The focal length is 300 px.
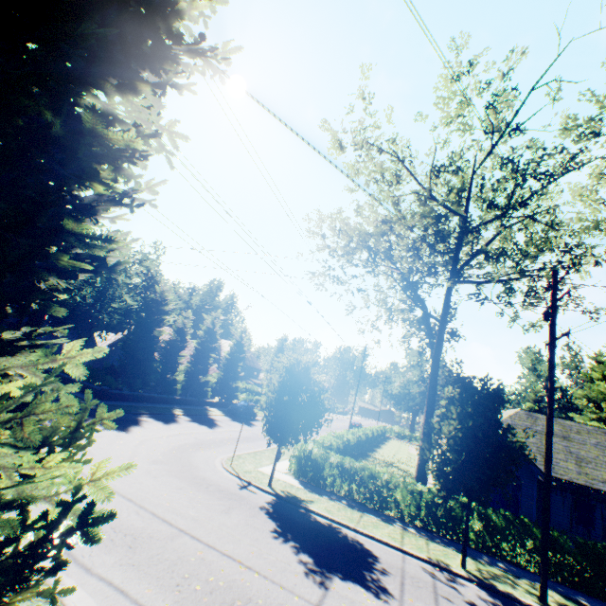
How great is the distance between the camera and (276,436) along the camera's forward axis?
47.3ft

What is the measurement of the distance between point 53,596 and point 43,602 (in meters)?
4.41

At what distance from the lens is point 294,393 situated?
49.0 feet

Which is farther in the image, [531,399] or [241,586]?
[531,399]

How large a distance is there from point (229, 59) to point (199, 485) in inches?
536

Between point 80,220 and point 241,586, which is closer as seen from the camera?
point 80,220

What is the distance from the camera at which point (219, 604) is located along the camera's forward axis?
6293mm

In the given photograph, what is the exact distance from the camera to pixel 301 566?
27.7ft

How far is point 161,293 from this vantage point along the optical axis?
2792cm

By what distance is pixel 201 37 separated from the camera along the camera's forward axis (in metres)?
6.81

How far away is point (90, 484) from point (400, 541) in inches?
510

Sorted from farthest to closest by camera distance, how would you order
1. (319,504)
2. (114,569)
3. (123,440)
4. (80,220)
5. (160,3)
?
(123,440) > (319,504) > (114,569) > (160,3) > (80,220)

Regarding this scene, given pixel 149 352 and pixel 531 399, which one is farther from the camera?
pixel 531 399

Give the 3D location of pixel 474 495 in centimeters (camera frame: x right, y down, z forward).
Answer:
(609, 683, 1074)

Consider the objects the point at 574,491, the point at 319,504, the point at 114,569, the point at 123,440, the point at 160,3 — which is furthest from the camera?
the point at 574,491

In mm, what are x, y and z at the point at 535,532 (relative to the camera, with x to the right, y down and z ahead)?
(9572, 9455, 12477)

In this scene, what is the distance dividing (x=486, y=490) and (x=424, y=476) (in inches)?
276

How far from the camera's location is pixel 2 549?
93.6 inches

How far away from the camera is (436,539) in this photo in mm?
12961

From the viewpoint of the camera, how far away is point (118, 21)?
320 centimetres

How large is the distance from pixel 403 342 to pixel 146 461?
17592 mm

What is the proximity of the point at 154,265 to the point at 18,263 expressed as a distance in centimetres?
3100

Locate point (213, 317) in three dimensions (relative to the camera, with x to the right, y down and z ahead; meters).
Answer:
(-10.73, 1.76, 36.34)
